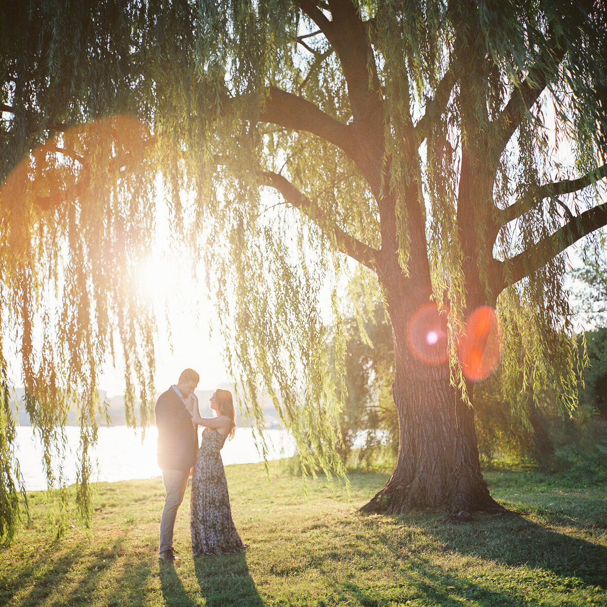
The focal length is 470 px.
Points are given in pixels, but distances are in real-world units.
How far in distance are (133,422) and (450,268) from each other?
268cm

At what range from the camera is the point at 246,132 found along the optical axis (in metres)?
3.83

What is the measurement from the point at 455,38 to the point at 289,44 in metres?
2.46

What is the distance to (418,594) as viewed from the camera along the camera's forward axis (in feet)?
10.3

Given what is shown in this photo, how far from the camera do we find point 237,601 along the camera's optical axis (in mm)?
3150

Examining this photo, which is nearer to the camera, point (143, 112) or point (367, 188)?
point (143, 112)

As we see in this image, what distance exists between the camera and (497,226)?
3949 mm

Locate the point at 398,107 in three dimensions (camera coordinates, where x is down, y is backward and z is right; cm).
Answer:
(-153, -368, 74)

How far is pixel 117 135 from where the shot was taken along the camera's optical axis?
3621mm

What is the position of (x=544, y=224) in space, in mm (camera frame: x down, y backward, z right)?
(-666, -3959, 2023)

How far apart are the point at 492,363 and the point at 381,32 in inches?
293

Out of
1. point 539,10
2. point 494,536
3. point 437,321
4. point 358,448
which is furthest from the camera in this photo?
point 358,448

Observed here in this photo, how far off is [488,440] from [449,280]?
27.3ft

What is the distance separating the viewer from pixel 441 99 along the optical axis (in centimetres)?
375

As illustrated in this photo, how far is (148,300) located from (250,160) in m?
1.34

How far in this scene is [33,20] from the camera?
363cm

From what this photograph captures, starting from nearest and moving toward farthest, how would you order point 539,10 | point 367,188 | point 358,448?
point 539,10 < point 367,188 < point 358,448

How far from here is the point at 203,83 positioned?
3.74m

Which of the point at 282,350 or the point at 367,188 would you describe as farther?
the point at 367,188

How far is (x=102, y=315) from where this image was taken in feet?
11.2

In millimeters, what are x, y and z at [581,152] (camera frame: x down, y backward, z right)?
(-963, -2992, 1767)

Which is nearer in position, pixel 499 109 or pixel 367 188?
pixel 499 109

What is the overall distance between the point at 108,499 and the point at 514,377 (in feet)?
25.5
